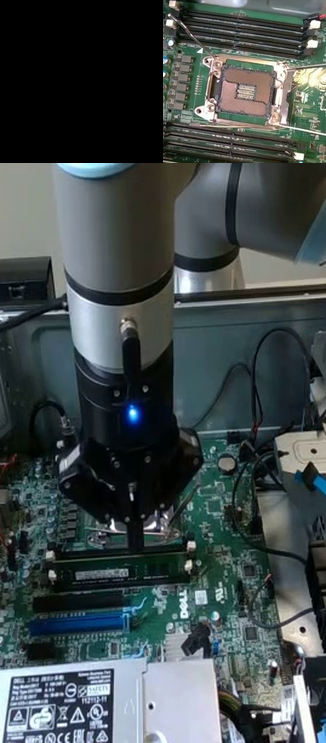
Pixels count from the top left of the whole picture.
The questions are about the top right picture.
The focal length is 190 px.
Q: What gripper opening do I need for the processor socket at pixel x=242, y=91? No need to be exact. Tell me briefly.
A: The width of the processor socket at pixel x=242, y=91 is 6 centimetres.
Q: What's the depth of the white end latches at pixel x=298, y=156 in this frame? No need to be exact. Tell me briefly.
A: Measured from the camera, the white end latches at pixel x=298, y=156 is 19 centimetres away.
